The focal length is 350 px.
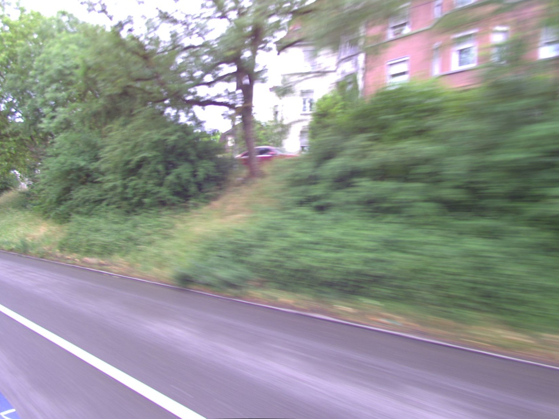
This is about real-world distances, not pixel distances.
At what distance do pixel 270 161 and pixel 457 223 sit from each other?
989cm

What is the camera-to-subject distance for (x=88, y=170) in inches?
596

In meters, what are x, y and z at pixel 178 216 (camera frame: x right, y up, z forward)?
(-3.52, -0.24, 11.87)

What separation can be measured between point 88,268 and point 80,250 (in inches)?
61.8

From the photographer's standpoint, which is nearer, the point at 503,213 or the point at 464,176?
the point at 503,213

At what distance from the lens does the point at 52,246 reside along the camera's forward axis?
12.9 meters

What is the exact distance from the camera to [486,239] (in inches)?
196

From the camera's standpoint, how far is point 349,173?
7650mm

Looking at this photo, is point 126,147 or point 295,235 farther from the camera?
point 126,147

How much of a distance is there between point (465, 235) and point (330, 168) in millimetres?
3257

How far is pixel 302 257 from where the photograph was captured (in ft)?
21.0

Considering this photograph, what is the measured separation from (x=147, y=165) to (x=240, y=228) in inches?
175

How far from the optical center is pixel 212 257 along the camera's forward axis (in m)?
8.27

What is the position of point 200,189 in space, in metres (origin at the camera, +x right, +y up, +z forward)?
(-3.09, 0.77, 13.37)

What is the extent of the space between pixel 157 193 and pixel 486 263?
10265 millimetres

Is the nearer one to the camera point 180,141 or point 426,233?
point 426,233

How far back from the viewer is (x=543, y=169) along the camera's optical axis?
524 centimetres

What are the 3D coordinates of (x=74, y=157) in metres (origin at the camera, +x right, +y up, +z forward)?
(-9.04, 2.23, 14.74)

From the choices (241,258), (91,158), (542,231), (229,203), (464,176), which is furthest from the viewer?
(91,158)

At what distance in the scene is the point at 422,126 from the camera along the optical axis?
7.64 m

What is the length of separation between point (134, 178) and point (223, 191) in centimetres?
328

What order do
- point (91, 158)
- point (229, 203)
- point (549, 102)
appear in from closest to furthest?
1. point (549, 102)
2. point (229, 203)
3. point (91, 158)

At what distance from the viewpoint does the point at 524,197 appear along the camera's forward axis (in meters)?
5.58
